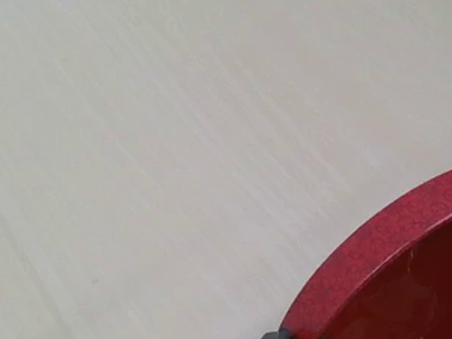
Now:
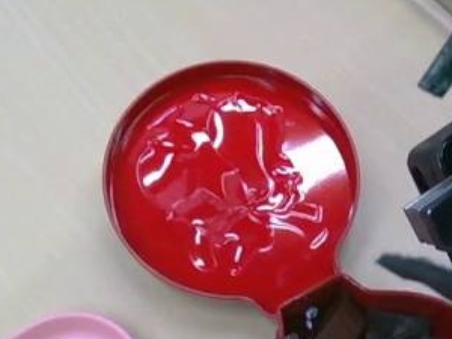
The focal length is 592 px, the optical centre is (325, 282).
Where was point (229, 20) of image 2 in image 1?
[351, 62]
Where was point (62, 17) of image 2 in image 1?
[186, 60]
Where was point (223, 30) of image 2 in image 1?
[345, 73]
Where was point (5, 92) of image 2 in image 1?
[134, 136]
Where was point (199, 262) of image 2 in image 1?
moved
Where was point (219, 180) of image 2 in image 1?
moved
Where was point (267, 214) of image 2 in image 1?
moved
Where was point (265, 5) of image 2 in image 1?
[386, 47]
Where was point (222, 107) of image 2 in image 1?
moved
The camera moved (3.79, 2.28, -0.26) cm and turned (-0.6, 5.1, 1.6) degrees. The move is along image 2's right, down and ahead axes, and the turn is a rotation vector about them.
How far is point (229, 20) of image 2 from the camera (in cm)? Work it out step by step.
In image 1: (351, 62)
Lens distortion: small
Corrected for the turn = (351, 62) rotated by (0.6, -5.1, -1.6) degrees = (292, 55)
Shift in x = 292 - 229 = 63 px
Pixels from centre = 292 - 325 = -33 px
Depth = (focal length * move right - pixels from centre * move ahead) / shift = (592 * 3.79 - (-33) * (-0.26)) / 63 = (2243.68 - 8.58) / 63 = 2235.1 / 63 = 35.5 cm
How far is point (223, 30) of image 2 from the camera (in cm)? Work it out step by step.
In image 1: (345, 73)
Lens distortion: small
Corrected for the turn = (345, 73) rotated by (0.6, -5.1, -1.6) degrees = (286, 66)
Shift in x = 286 - 223 = 63 px
Pixels from centre = 286 - 325 = -39 px
Depth = (focal length * move right - pixels from centre * move ahead) / shift = (592 * 3.79 - (-39) * (-0.26)) / 63 = (2243.68 - 10.14) / 63 = 2233.54 / 63 = 35.5 cm
